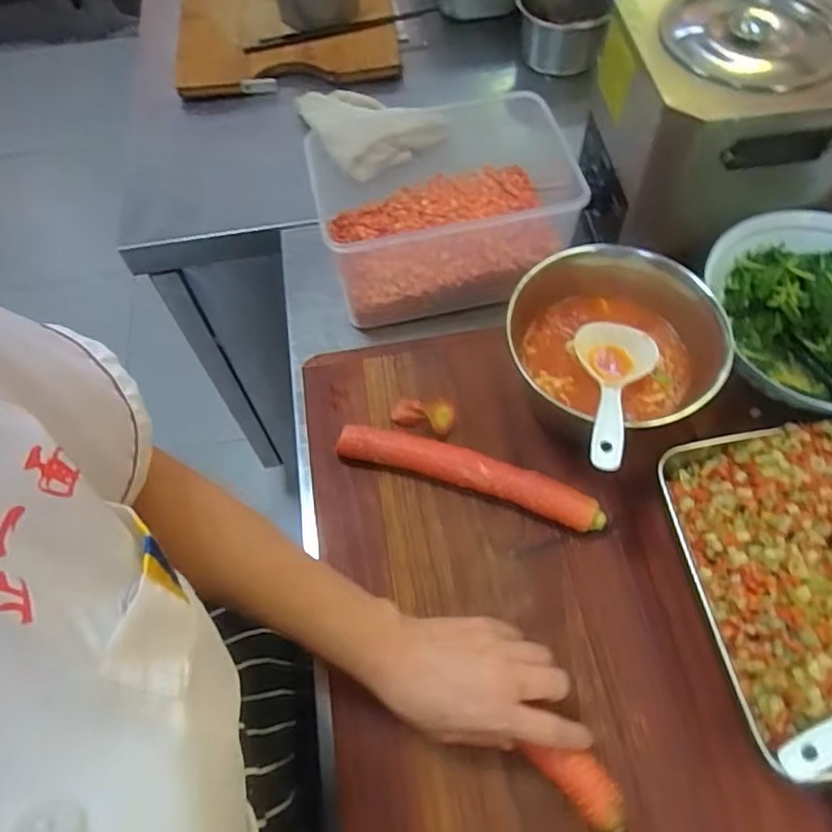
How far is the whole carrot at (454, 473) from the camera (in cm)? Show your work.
Opposite edges: (341, 432), (606, 517)
True size ≈ 23.6 cm
Size in pixels = √((606 − 341)² + (517 − 432)²) = 278 px
Focal length ≈ 620 px
Depth = focal length × true size ÷ size in pixels = 620 × 23.6 ÷ 278 = 52.6 cm
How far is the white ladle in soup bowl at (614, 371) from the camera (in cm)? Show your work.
Opposite edges: (597, 321), (618, 470)
True size ≈ 11.8 cm
Size in pixels = √((618 − 597)² + (470 − 321)²) = 150 px
Depth = focal length × true size ÷ size in pixels = 620 × 11.8 ÷ 150 = 48.8 cm
